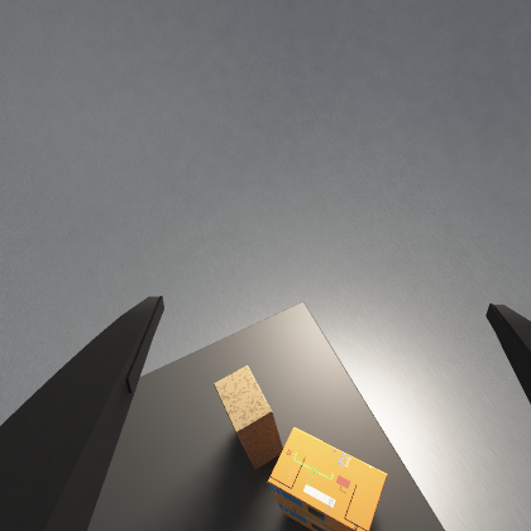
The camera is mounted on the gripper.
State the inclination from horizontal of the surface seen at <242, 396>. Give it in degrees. 0
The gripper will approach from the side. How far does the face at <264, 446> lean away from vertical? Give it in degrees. 0
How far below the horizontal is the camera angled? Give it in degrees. 52
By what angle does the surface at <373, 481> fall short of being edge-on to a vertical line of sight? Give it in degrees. 90
